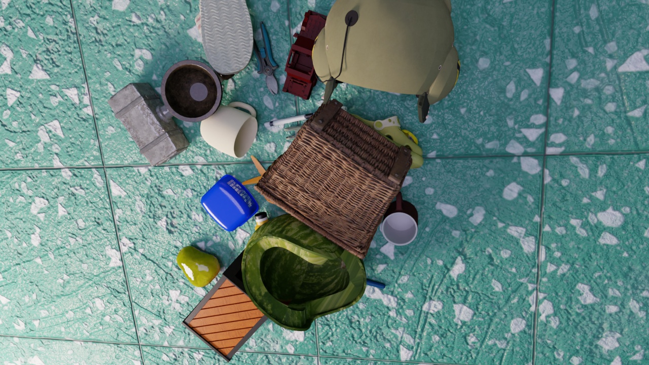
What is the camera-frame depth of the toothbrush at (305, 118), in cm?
99.4
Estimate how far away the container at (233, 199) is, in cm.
106.5
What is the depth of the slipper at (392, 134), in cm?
94.7
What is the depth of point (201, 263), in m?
1.105
